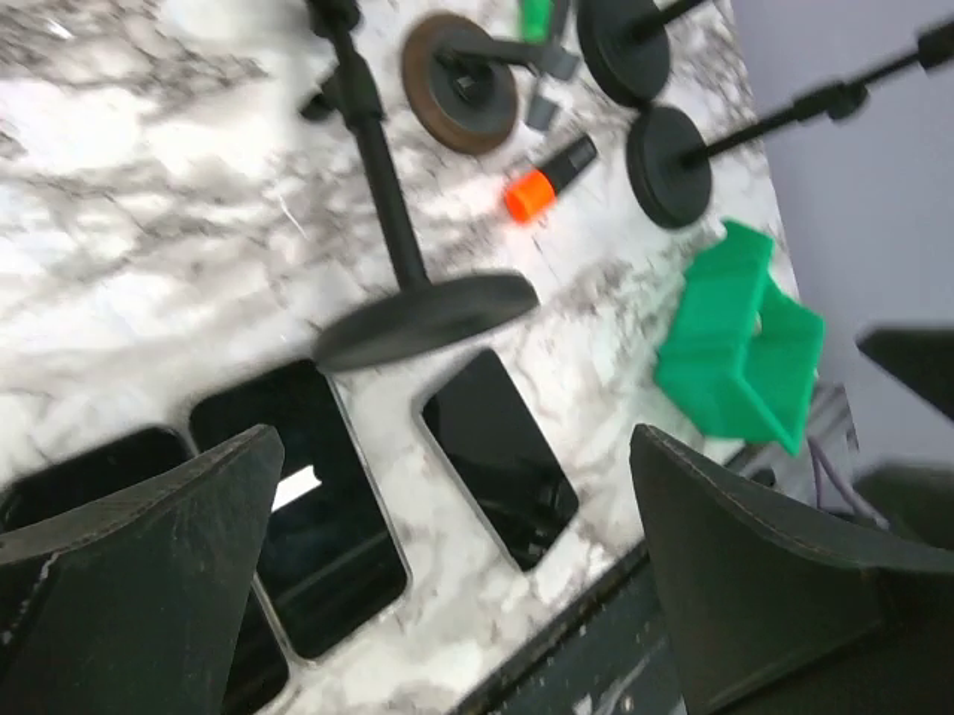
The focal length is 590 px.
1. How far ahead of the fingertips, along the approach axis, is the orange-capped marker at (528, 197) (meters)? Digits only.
0.261
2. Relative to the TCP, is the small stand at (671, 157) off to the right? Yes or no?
Yes.
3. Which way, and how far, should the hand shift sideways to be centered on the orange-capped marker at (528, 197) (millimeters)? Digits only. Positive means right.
39
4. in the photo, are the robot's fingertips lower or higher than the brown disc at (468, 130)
Lower.
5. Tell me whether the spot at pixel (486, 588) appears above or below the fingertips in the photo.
Below.
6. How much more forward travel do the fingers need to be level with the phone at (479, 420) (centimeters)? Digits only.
12.7
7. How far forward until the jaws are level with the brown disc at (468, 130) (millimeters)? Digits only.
278
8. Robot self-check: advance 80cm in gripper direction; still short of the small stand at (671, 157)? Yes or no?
No.
